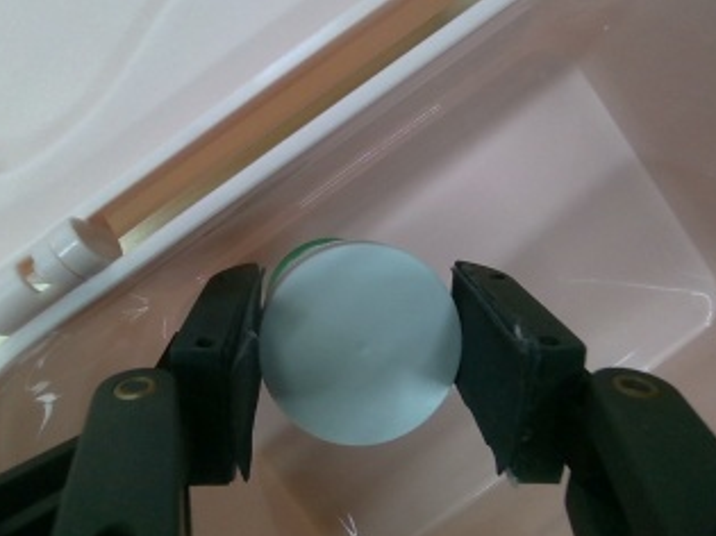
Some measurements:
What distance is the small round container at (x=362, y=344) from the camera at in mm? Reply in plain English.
The depth is 93 mm.
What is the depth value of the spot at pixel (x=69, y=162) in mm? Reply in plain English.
The camera is 90 mm from the spot at pixel (x=69, y=162).
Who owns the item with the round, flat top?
The photo can't tell
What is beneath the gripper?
A shiny, pale plastic-looking surface
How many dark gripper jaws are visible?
Two
